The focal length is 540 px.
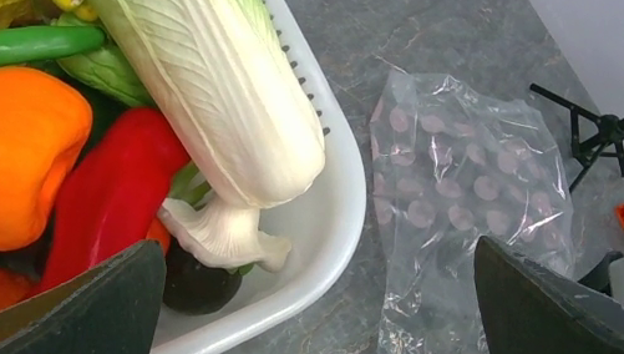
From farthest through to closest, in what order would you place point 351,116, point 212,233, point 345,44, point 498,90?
point 498,90 > point 345,44 > point 351,116 > point 212,233

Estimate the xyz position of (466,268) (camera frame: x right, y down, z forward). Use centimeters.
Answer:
(15.0, 8.9, 51.9)

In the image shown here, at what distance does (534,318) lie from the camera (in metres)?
0.103

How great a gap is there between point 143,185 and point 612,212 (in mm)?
631

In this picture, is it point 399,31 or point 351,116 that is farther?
point 399,31

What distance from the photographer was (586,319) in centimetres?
8.6

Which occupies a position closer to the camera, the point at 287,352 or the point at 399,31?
the point at 287,352

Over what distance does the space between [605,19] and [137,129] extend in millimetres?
784

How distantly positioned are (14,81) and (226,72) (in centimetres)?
8.9

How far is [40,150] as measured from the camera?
8.87 inches

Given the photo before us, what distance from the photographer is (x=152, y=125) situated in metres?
0.287

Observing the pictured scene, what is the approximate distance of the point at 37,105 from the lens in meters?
0.230

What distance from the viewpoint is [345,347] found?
420mm

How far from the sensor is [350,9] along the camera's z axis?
622mm

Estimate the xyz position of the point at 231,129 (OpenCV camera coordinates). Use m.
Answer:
(-0.038, -0.023, 0.254)

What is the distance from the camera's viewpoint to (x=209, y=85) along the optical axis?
0.247 meters

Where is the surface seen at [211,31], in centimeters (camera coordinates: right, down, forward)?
(-4.5, -6.5, 24.2)

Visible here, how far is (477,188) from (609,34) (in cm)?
42.4

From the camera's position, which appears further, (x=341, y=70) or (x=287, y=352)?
(x=341, y=70)

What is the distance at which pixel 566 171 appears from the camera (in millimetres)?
681

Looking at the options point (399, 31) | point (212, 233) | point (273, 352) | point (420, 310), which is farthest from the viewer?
point (399, 31)

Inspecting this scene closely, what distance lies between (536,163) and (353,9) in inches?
11.35

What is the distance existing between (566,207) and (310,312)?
0.379m
